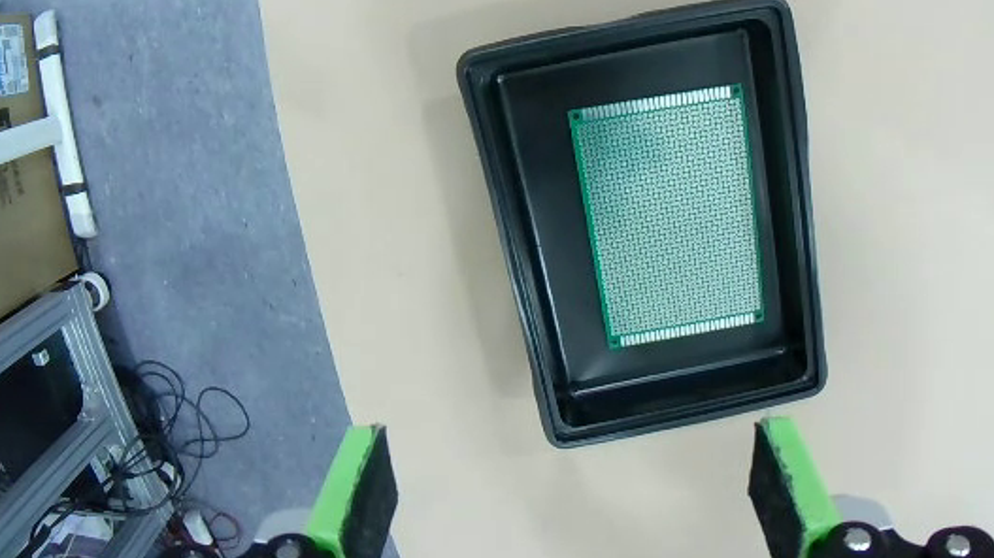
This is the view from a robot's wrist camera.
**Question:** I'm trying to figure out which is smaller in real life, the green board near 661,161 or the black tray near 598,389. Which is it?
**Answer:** green board

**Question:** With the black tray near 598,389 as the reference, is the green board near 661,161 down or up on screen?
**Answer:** up

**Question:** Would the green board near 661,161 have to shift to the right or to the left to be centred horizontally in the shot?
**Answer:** left

